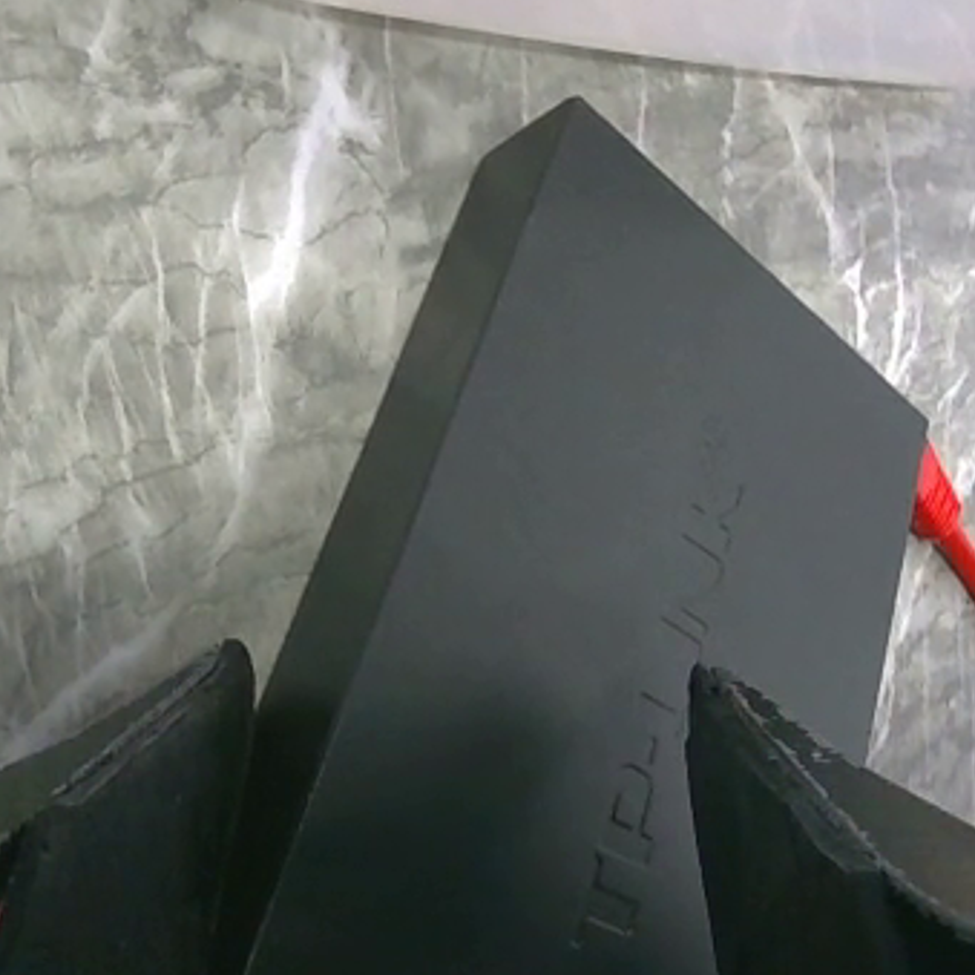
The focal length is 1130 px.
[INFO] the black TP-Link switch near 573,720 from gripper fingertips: 0.017 m.
